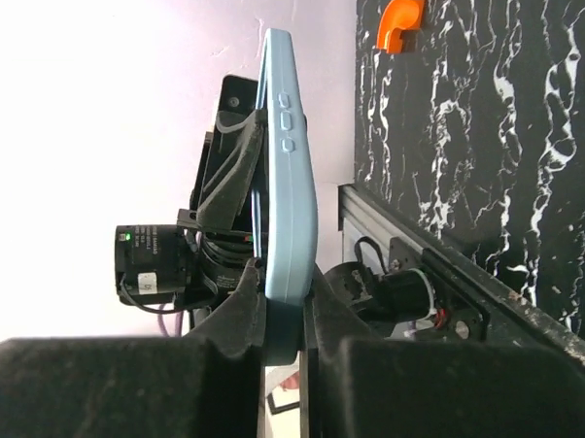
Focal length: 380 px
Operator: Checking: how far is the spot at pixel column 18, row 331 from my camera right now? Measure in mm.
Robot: 692 mm
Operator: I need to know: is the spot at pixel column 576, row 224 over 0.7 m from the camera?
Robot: nope
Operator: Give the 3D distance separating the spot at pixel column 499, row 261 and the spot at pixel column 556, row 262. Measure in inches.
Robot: 2.4 in
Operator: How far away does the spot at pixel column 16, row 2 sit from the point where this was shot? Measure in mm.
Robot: 510 mm
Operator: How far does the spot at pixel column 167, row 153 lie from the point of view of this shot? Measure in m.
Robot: 0.636 m
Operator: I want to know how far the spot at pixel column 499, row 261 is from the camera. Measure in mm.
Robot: 358 mm
